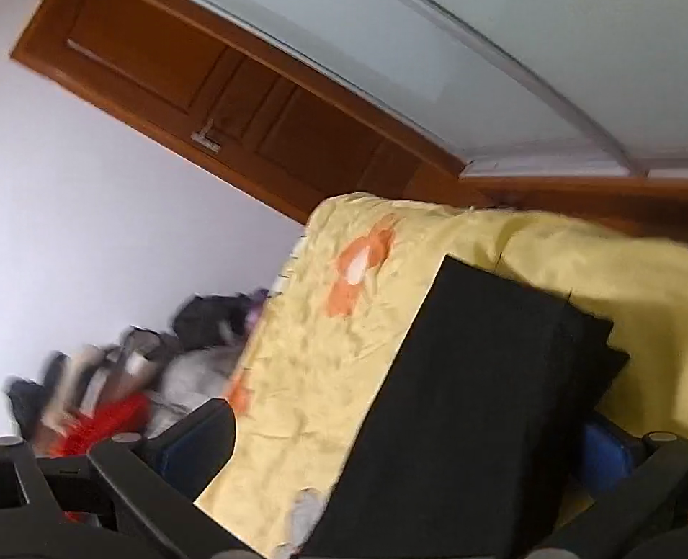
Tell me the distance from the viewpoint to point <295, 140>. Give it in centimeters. 233.9 cm
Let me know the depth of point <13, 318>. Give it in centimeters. 226.3 cm
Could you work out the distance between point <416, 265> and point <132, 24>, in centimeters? 244.5 cm
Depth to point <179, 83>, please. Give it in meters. 2.219 m
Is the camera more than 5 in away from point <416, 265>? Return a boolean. true
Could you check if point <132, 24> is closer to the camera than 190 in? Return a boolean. true
